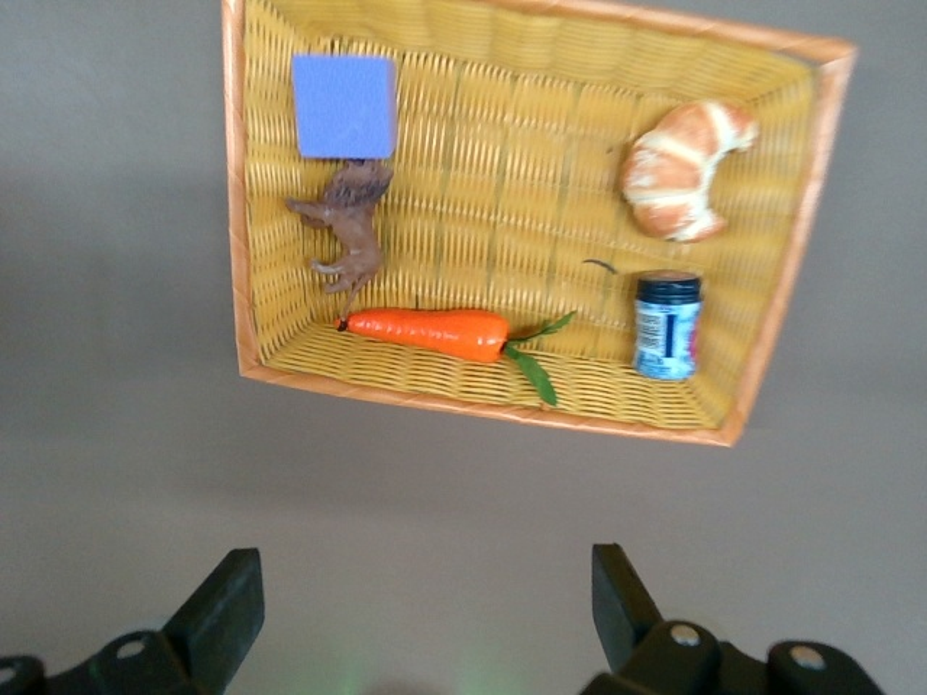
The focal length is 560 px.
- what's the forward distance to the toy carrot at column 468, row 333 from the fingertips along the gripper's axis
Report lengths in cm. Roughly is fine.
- about 28 cm
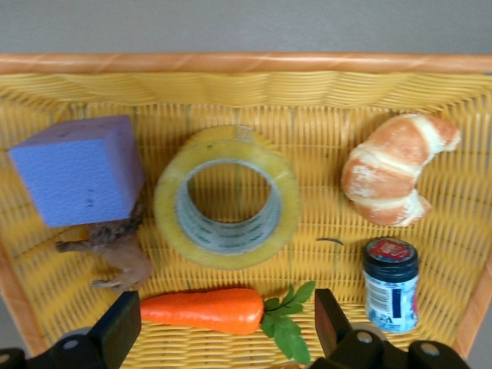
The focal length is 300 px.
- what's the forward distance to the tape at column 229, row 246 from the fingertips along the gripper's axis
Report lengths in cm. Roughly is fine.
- about 9 cm
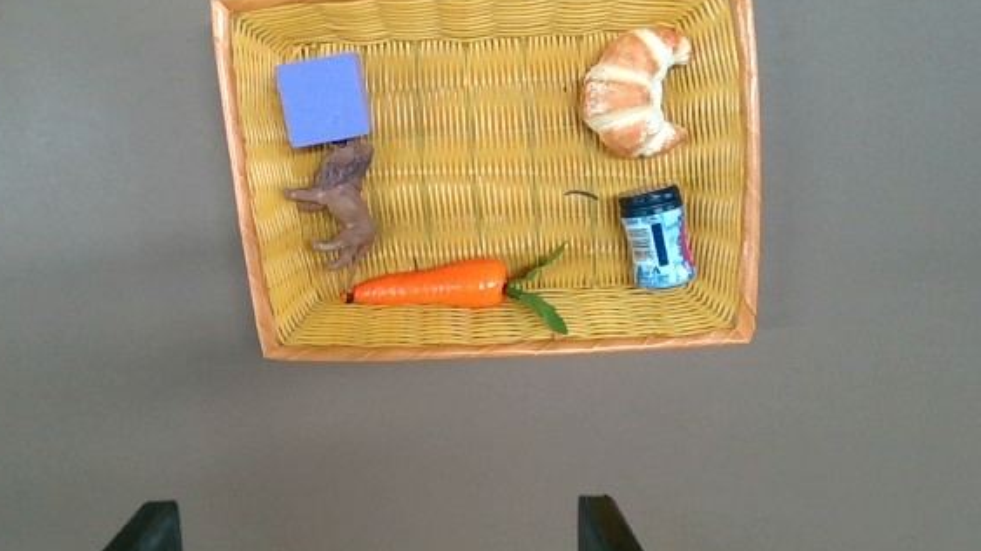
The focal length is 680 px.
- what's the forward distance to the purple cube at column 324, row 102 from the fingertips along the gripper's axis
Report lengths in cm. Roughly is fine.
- about 36 cm
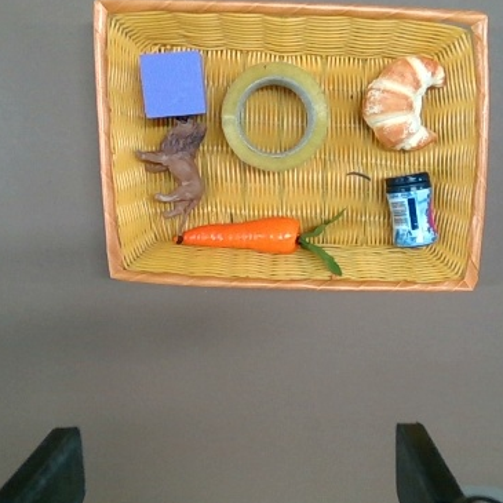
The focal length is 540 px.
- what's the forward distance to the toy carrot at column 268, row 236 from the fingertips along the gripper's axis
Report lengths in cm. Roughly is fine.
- about 43 cm
